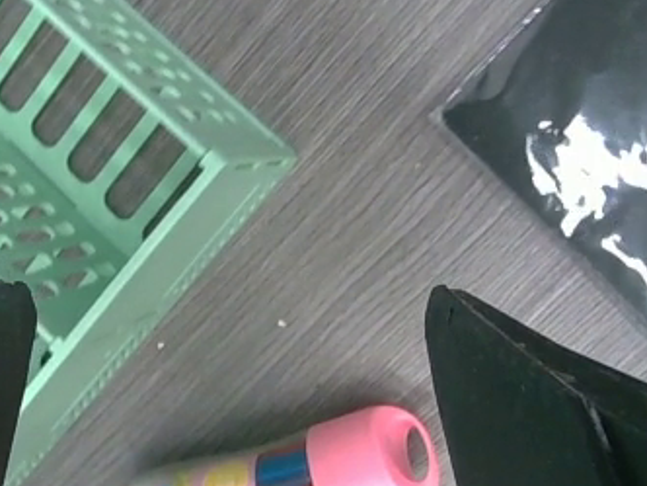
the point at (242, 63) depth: 0.305 m
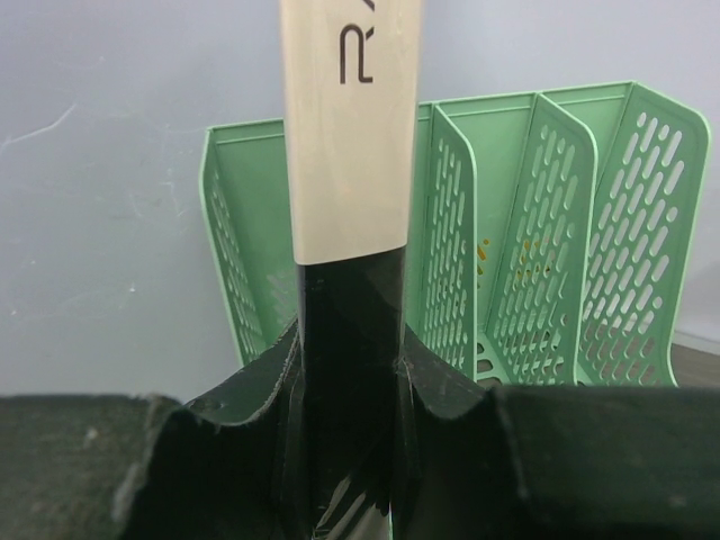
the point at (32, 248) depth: 0.275 m
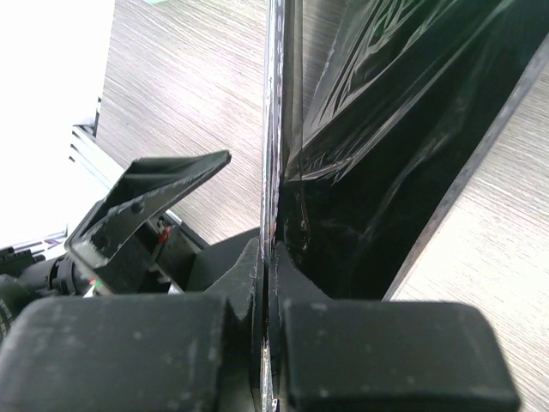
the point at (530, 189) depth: 0.292 m
